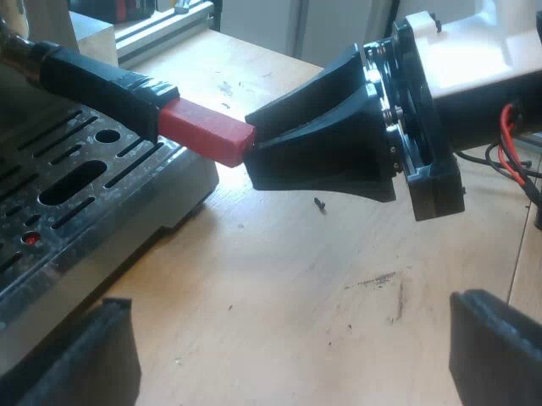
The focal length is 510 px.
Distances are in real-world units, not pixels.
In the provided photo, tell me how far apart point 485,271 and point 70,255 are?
1.040 feet

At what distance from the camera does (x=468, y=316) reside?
0.11m

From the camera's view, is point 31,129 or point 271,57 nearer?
point 31,129

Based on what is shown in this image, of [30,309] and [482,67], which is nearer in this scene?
[482,67]

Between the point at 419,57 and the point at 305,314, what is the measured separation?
0.20m

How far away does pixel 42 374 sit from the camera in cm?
8.4

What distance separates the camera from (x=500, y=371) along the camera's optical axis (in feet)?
0.32

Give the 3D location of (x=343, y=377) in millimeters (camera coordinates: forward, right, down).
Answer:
(333, 42, 105)

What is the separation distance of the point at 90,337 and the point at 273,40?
1185mm

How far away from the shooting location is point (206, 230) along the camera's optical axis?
0.42 metres

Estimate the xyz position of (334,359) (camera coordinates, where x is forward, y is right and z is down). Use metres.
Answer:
(0.343, 0.038, 0.095)

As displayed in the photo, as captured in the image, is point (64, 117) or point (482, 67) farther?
point (64, 117)

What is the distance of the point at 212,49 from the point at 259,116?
17.55 inches

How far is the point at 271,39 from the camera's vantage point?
1.20m

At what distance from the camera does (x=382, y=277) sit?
15.94 inches

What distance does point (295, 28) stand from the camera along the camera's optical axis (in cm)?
115.7

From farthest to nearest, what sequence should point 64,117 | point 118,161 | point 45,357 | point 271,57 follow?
point 271,57
point 64,117
point 118,161
point 45,357

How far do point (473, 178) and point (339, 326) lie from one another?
0.25m

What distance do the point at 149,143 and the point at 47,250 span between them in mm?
126

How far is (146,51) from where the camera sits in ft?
2.07

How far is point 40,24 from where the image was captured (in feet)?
1.25

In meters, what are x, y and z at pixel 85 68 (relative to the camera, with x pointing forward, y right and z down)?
(0.276, -0.102, -0.079)

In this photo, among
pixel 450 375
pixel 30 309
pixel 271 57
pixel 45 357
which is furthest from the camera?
pixel 271 57
